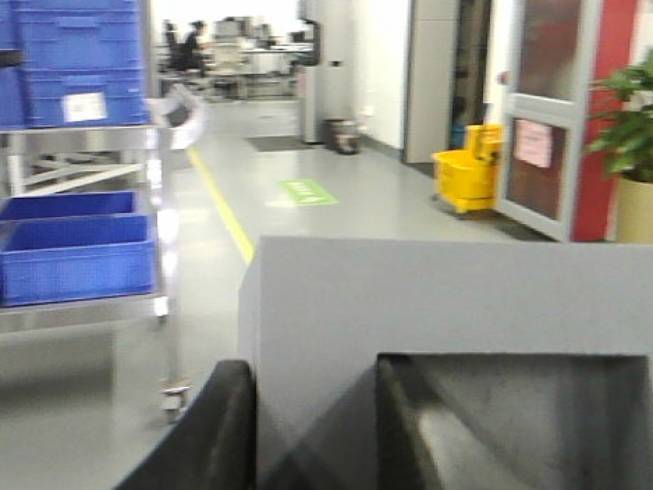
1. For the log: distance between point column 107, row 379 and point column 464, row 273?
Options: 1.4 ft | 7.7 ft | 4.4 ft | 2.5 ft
7.7 ft
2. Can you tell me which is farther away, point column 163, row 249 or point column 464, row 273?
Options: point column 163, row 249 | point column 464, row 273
point column 163, row 249
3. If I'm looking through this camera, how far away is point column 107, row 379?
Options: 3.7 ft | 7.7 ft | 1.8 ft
7.7 ft
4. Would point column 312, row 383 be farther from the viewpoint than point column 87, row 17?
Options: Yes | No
No
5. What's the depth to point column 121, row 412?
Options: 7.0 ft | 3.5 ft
7.0 ft
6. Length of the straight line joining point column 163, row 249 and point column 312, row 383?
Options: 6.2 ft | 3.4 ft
6.2 ft
